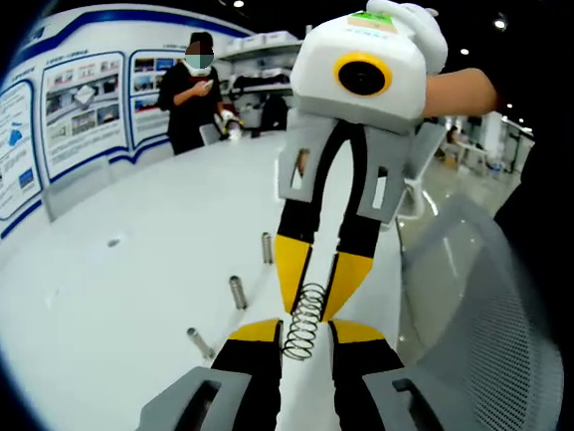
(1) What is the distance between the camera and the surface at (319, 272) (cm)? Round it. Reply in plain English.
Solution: Judging by eye, the surface at (319, 272) is 33 cm from the camera.
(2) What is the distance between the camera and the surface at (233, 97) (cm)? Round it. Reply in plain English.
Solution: Judging by eye, the surface at (233, 97) is 246 cm from the camera.
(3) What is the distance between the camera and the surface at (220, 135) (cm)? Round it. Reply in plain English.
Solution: Judging by eye, the surface at (220, 135) is 148 cm from the camera.
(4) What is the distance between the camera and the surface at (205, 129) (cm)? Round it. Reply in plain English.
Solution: Judging by eye, the surface at (205, 129) is 136 cm from the camera.
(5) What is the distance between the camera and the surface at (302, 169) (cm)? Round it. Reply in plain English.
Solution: Judging by eye, the surface at (302, 169) is 13 cm from the camera.
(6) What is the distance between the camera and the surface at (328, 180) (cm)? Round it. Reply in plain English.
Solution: Judging by eye, the surface at (328, 180) is 69 cm from the camera.
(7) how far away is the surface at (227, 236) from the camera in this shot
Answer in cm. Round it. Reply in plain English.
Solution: The surface at (227, 236) sits 42 cm from the camera.
